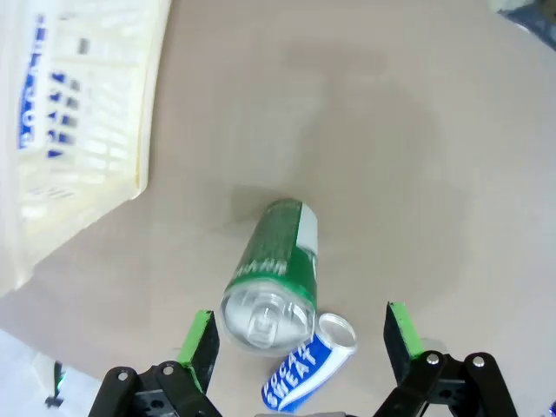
The camera sees the spot at (64, 349) at a depth of 43 centimeters.
Taking depth into account, the spot at (263, 29) and the spot at (64, 349) are 55 centimeters apart.
In camera coordinates, the spot at (460, 100) has a depth of 21 centimeters.
Measured in 3D, the distance from the spot at (333, 144) to the spot at (148, 112) is 16 centimeters.
The spot at (148, 112) sits 25 centimeters from the camera.
